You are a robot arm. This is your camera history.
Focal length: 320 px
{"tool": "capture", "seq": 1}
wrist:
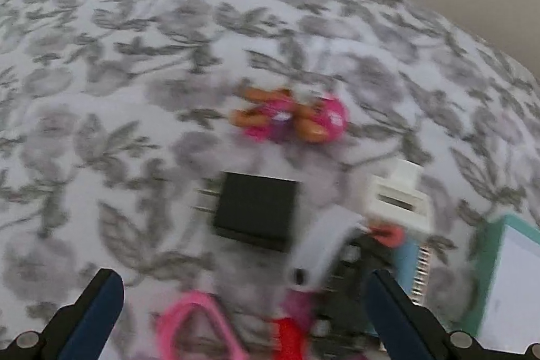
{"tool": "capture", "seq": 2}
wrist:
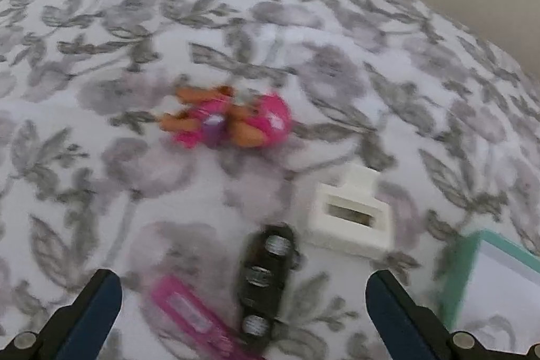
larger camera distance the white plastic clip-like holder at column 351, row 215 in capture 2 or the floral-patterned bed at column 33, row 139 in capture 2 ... the floral-patterned bed
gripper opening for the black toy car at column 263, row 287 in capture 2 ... 2.6 centimeters
